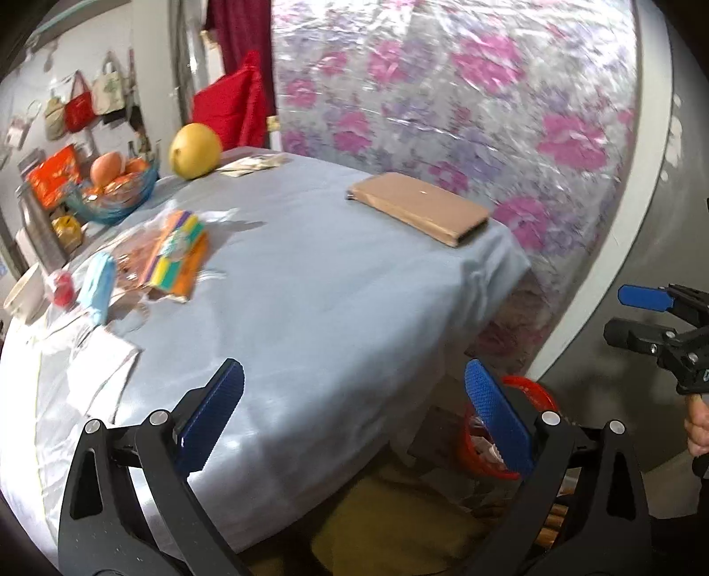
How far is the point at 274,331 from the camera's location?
0.198m

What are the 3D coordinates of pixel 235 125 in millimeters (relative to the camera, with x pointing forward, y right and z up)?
(804, -436, 574)

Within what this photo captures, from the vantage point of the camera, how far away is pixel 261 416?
0.148 metres

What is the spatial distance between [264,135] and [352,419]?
1.011m

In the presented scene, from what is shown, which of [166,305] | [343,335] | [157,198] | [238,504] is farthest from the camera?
[157,198]

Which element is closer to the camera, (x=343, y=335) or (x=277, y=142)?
(x=343, y=335)

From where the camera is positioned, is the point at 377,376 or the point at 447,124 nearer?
the point at 377,376

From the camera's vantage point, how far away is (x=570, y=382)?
0.566m

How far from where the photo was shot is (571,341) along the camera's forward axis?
523 mm

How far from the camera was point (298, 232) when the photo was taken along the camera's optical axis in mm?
301

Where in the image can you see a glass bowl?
(115, 200)

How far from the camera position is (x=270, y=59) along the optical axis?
548 millimetres

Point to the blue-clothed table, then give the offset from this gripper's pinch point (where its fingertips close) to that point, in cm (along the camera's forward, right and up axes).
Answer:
(310, 310), offset (8.2, -3.5, 1.3)

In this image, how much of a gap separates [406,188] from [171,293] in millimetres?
299

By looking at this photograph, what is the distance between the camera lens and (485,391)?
90 mm

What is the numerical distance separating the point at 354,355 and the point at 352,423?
0.049 m

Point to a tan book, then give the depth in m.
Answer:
(421, 208), 0.290 m

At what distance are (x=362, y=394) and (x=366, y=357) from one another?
0.026 m

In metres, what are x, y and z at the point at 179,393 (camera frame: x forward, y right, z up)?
(0.155, -0.127, -0.079)

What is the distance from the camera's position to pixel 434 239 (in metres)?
0.276
